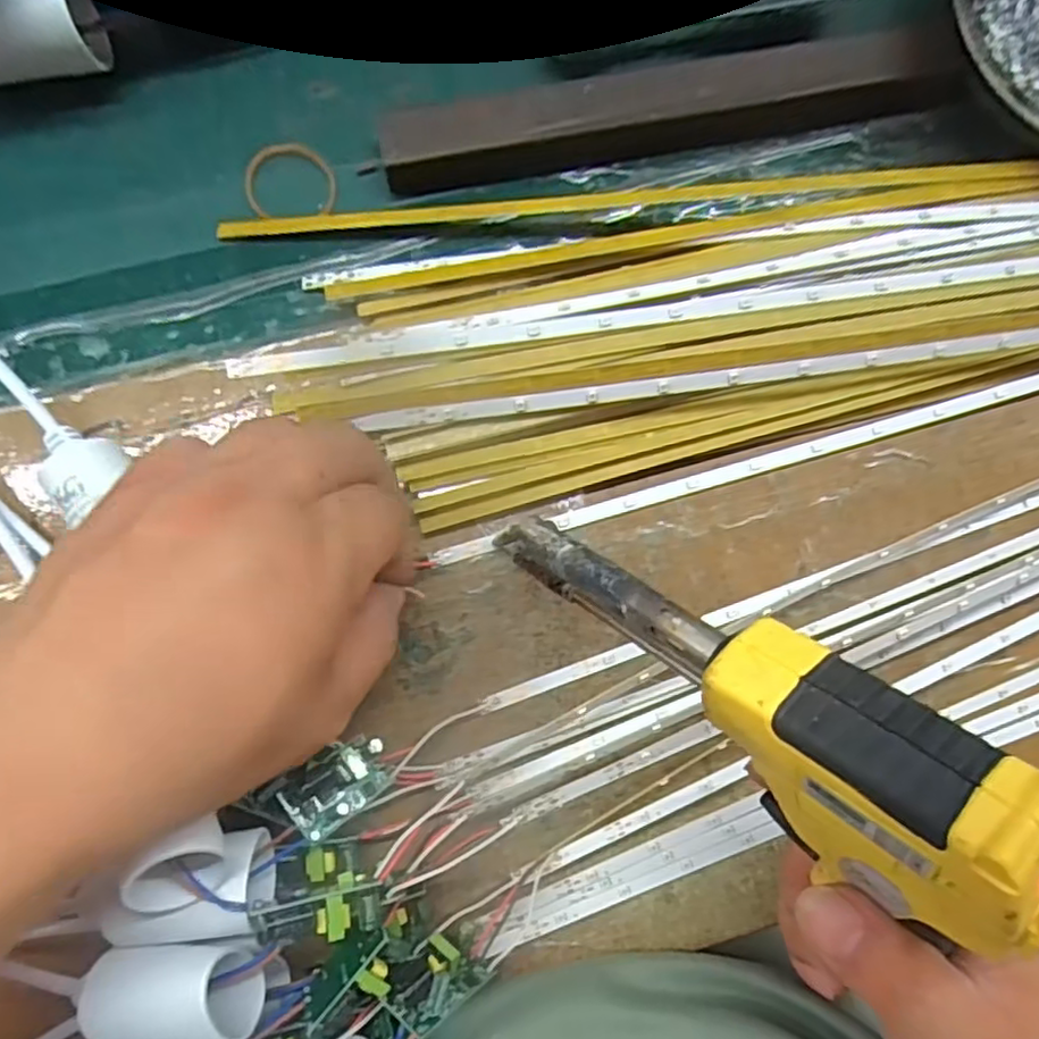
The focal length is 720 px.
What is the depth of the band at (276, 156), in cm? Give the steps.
Edge pixels: (242, 180), (337, 180)
Real size ≈ 3.4 cm
Size in pixels = 337 - 242 = 95 px
Depth = focal length × real size / size in pixels = 720 × 3.4 / 95 = 25.8 cm
